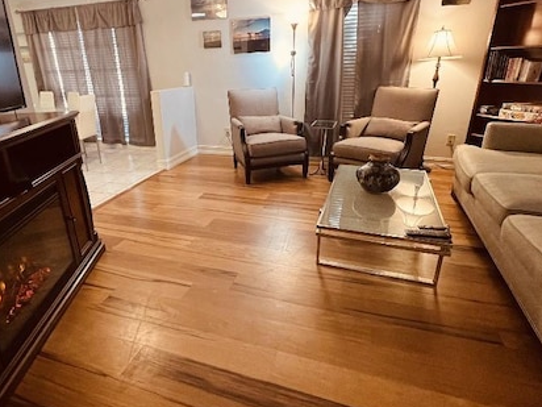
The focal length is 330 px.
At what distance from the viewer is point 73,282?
1.77m

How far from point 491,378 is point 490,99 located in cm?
296

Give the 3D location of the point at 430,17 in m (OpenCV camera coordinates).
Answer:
(1.60, -1.92, 3.47)

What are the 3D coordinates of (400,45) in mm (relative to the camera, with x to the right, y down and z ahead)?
(1332, -1686, 3557)

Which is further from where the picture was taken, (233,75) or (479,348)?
(233,75)

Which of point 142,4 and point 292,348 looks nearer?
point 292,348

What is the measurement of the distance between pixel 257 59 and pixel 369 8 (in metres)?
1.34

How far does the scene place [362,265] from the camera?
7.05 ft

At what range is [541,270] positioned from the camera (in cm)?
148

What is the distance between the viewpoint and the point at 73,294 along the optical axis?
1.75m

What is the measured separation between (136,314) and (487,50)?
3.72 metres

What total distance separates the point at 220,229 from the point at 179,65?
282cm

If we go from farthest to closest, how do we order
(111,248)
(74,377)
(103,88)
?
1. (103,88)
2. (111,248)
3. (74,377)

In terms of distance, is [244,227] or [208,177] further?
[208,177]

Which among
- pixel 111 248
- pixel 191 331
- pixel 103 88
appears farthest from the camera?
pixel 103 88

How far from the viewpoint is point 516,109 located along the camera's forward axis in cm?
321

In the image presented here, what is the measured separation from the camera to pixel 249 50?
397 cm

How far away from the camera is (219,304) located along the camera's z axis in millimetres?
1780

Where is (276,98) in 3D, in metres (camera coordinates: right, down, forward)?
(0.04, -1.29, 3.92)

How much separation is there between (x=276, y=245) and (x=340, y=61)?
7.99 feet

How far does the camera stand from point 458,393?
1.41 metres

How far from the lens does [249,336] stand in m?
1.60

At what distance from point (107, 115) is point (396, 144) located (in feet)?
13.3
